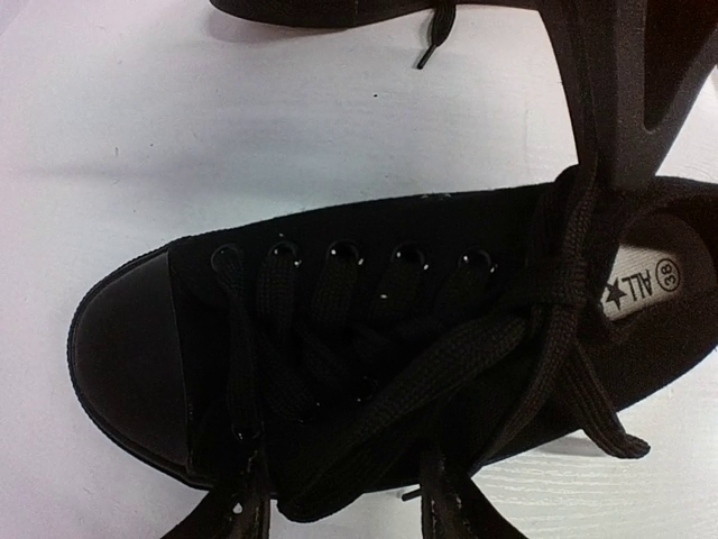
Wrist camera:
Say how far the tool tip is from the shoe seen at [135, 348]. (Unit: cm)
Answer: 6.9 centimeters.
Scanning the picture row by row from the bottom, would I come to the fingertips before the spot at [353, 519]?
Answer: No.
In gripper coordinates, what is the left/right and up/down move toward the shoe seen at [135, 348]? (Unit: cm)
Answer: 6.4 centimeters to the left / 2.1 centimeters up.
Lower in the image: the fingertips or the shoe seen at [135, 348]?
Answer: The fingertips.
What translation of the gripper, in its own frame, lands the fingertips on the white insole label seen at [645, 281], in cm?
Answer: 9.1 centimeters to the right / 4.2 centimeters up / 2.0 centimeters forward.
